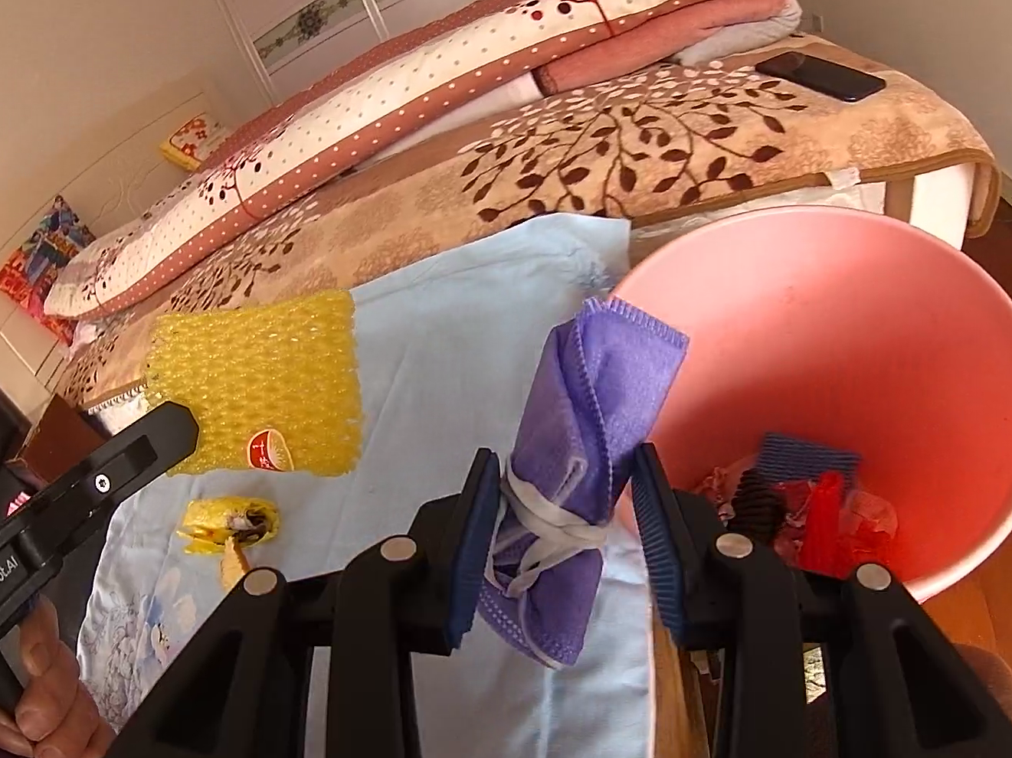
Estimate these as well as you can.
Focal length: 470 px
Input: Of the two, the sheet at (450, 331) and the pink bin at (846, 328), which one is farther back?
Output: sheet
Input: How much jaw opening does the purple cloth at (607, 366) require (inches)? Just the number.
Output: 1.1
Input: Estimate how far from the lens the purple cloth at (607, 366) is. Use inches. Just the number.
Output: 4.8
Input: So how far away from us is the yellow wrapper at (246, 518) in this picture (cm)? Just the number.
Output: 22.8
